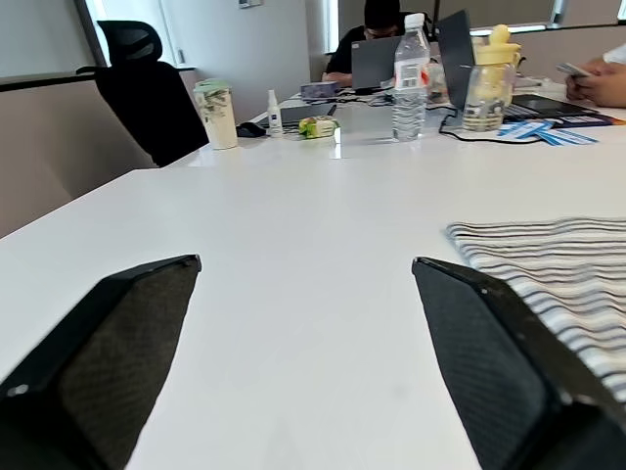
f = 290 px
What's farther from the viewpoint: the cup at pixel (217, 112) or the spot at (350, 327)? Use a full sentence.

Ranking the cup at pixel (217, 112) and the spot at (350, 327) by depth, the farther comes out as the cup at pixel (217, 112).

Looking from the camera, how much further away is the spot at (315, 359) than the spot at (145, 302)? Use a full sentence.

The spot at (315, 359) is farther from the camera than the spot at (145, 302) by 143 millimetres.

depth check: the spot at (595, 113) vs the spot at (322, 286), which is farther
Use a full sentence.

Looking at the spot at (595, 113) and the spot at (322, 286), the one further back is the spot at (595, 113).

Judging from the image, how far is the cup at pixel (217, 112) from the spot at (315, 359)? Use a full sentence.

From the cup at pixel (217, 112) to the spot at (315, 359) it is 701 millimetres.

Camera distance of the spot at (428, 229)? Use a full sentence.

The estimated depth of the spot at (428, 229) from the camera is 339 millimetres.

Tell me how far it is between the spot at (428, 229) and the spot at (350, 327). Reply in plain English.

Straight-line distance, the spot at (428, 229) to the spot at (350, 327): 170 millimetres.

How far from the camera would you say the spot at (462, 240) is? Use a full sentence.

From the lens, the spot at (462, 240) is about 310 millimetres away.

